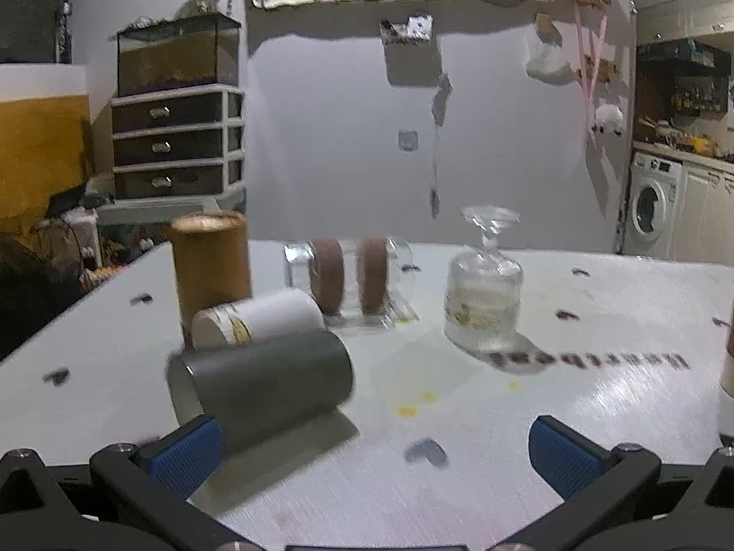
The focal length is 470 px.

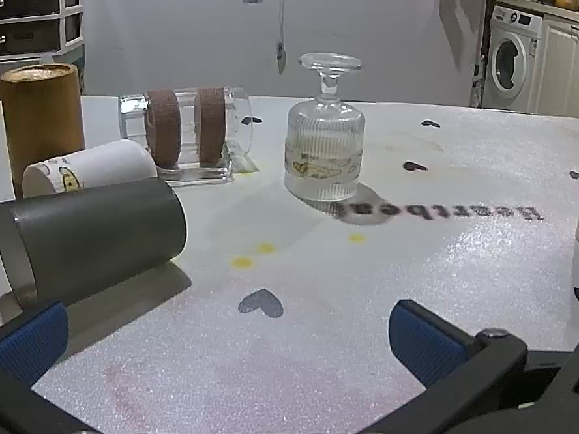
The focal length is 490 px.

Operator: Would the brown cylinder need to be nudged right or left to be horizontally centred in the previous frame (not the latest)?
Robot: right
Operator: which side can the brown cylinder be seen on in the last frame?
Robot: left
